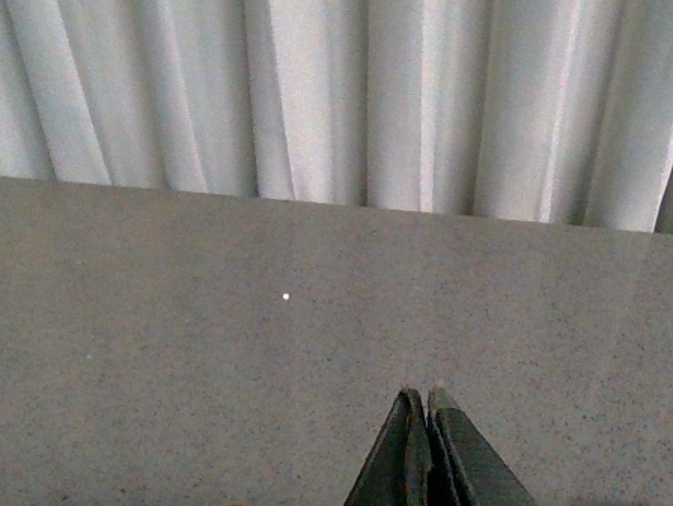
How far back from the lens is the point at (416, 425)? It's about 9.0 cm away.
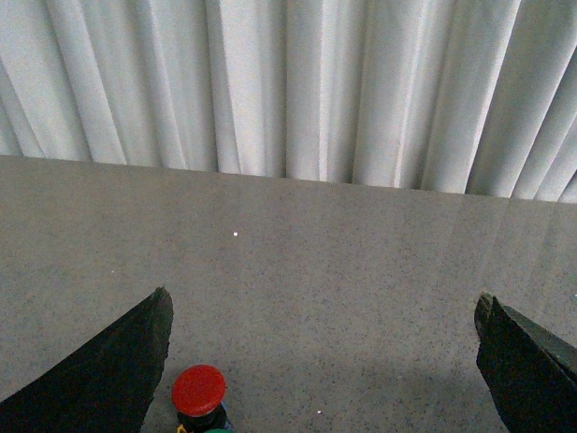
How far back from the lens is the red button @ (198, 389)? It's about 25.7 cm away.
